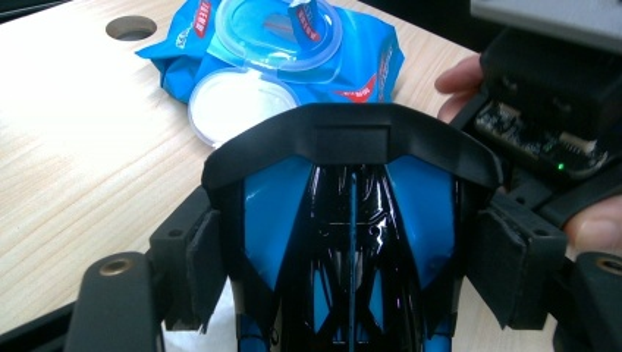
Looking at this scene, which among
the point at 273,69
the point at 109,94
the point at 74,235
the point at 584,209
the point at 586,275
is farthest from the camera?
the point at 109,94

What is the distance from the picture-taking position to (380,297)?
3.14 inches

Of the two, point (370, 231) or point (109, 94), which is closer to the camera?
point (370, 231)

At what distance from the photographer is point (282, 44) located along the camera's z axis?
0.252 metres

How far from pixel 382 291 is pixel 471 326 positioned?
16.5 cm

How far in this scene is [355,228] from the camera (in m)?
0.077

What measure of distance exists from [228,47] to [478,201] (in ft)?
0.746

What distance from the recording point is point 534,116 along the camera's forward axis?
12.3 centimetres

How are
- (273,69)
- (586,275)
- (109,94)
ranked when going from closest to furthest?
(586,275), (273,69), (109,94)

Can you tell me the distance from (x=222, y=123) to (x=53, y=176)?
0.123 meters

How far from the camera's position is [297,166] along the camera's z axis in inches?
2.85

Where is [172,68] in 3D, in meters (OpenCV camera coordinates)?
(-0.114, -0.089, 0.261)

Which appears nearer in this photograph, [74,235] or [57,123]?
[74,235]

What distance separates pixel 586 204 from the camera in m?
0.107

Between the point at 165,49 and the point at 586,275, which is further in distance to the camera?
the point at 165,49

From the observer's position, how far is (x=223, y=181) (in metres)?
0.075

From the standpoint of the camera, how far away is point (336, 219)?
7.7 cm

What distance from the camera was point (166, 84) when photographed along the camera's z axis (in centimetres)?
27.0

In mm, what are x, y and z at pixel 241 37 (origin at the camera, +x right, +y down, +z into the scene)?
(-55, -110, 250)

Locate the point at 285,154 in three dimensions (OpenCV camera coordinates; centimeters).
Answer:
(-0.6, -0.5, 6.8)

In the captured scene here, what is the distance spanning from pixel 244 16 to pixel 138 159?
141mm

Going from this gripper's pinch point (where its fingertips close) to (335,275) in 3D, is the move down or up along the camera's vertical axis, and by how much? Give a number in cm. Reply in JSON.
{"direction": "down", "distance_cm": 1.7}

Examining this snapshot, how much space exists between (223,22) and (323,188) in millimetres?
230

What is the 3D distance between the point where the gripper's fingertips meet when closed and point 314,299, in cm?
4.1

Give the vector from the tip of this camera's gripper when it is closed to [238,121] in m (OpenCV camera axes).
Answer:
(-0.065, -0.050, 0.130)

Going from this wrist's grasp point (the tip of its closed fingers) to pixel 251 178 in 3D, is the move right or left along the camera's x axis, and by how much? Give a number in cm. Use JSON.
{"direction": "left", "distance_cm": 2.3}

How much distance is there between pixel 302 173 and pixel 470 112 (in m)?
0.109
